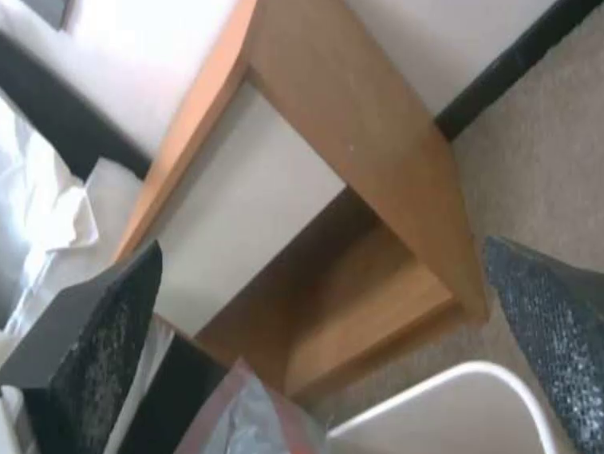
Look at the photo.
Between point (x=580, y=17) and point (x=140, y=234), the one that lies farther from the camera is point (x=580, y=17).
The distance from the camera to point (x=348, y=221) is eighty-five centimetres.
Measured point to point, point (x=191, y=354) and point (x=580, y=17) are eighty centimetres apart.
